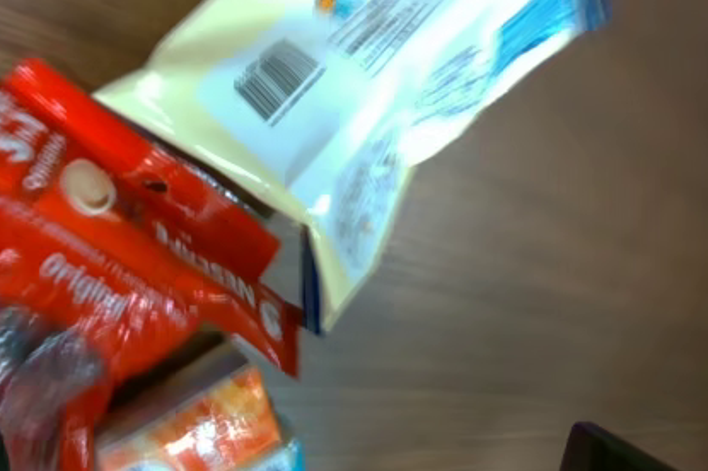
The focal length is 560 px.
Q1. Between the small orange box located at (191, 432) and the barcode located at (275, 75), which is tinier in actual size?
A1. The barcode.

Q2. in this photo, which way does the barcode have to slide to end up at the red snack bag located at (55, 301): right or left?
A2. Left.

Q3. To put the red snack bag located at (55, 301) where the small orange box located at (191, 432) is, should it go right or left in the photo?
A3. Right.

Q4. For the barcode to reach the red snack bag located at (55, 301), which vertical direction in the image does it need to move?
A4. Down.

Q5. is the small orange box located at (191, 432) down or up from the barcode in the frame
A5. Down.

